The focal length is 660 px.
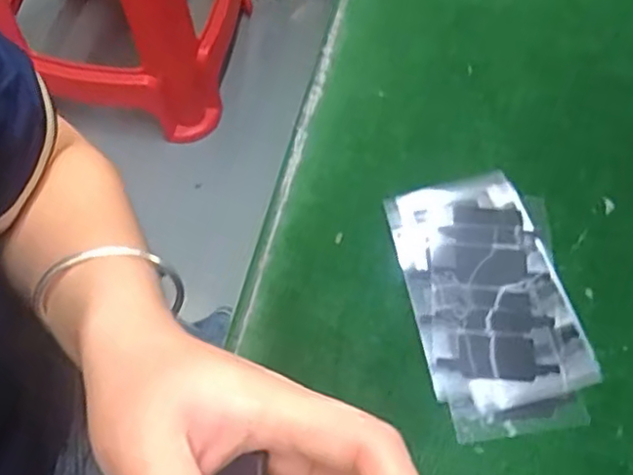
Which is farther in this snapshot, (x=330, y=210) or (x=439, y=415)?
(x=330, y=210)

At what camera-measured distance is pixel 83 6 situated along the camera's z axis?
1.428 meters

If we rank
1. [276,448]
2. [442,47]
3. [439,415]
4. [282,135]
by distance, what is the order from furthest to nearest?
[282,135] > [442,47] > [439,415] > [276,448]

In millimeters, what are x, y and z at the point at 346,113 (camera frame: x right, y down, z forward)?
(15, -64, 339)

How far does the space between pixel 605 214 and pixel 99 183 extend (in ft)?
0.860

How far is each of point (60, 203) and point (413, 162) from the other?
0.184 metres

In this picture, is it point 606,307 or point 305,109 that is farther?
point 305,109

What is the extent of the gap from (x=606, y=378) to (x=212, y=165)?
1.301m

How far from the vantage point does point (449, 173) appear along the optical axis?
328 millimetres

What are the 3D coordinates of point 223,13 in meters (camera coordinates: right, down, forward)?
(-0.187, -0.448, 1.310)

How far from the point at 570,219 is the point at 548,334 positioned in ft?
0.207

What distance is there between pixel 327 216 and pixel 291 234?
20mm

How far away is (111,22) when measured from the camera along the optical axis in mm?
1451

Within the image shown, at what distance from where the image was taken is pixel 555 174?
12.86 inches

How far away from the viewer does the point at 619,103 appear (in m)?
0.355

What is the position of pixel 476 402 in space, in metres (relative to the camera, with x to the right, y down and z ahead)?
(0.067, 0.069, 0.275)

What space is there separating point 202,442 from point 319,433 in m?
0.035

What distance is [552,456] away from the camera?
0.874 feet

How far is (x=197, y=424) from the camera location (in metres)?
0.193

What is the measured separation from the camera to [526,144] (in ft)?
1.093

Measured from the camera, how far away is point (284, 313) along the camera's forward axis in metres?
0.293

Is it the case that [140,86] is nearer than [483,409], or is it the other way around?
[483,409]

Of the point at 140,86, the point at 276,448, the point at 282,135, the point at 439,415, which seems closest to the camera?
the point at 276,448
